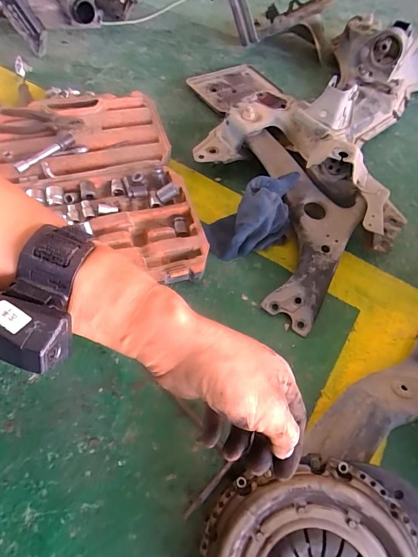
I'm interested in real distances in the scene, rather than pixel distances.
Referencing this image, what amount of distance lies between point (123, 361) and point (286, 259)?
375 mm

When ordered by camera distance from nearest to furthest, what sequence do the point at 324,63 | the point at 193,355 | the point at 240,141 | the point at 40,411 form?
1. the point at 193,355
2. the point at 40,411
3. the point at 240,141
4. the point at 324,63

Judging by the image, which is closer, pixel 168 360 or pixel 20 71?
pixel 168 360

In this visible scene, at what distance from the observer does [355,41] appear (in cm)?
101.3

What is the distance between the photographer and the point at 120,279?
21.0 centimetres

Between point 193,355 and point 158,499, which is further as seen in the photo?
point 158,499

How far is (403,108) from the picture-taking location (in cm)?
94.9

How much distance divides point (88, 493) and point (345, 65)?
4.017 ft

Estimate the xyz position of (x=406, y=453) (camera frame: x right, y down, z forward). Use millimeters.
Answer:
(296, 264, 492)

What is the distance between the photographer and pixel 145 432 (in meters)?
0.496

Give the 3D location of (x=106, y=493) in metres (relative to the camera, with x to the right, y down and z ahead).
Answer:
(-0.143, 0.299, 0.455)

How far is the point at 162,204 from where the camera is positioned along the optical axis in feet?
2.223

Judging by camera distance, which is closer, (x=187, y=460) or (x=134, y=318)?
(x=134, y=318)

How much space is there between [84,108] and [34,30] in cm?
33.9

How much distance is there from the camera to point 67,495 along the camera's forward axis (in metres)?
0.451

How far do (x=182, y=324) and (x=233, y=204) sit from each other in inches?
22.92

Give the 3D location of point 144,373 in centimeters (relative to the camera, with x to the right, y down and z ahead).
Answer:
(-10.6, 15.5, 53.7)

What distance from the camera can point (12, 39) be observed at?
97.4cm

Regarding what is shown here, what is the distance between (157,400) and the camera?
51.8 centimetres

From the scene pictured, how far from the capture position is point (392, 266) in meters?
0.679

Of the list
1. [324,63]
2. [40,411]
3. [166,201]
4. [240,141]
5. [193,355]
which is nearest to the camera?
[193,355]

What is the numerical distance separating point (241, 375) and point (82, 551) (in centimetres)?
41.1

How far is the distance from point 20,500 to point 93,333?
385mm
